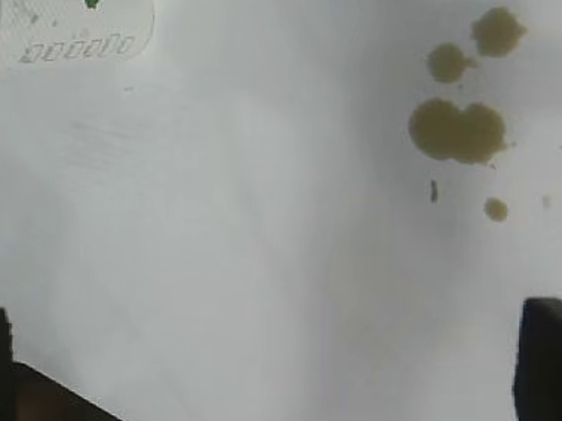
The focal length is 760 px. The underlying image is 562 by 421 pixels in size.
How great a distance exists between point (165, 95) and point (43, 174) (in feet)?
0.370

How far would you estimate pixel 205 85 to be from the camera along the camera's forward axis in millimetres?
397

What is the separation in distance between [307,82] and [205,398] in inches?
7.27

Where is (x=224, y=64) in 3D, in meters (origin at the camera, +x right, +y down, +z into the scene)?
(-0.029, -0.076, 0.388)

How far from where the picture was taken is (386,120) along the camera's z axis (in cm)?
34.6

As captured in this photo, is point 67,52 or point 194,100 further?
point 194,100

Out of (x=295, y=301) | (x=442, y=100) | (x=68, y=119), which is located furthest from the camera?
(x=68, y=119)

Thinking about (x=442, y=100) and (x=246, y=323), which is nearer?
(x=442, y=100)

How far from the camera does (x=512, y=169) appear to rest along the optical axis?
32.0cm

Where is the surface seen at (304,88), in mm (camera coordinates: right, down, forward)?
(12, -59, 366)

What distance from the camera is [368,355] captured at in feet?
1.212

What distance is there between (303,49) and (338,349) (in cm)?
14.7

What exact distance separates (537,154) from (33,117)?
0.307 meters

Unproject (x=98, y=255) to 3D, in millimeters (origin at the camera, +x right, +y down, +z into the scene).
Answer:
(-110, 27, 457)

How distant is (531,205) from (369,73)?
91 millimetres

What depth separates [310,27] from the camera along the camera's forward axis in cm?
35.8

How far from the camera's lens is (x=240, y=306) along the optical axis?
0.406 m

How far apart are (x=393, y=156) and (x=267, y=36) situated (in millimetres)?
88

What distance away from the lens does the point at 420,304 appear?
0.352 m

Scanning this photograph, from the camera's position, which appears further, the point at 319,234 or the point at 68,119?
the point at 68,119

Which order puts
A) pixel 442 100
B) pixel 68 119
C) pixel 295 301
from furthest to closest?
1. pixel 68 119
2. pixel 295 301
3. pixel 442 100

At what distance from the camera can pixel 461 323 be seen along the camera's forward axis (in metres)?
0.343

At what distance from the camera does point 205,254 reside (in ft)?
1.358
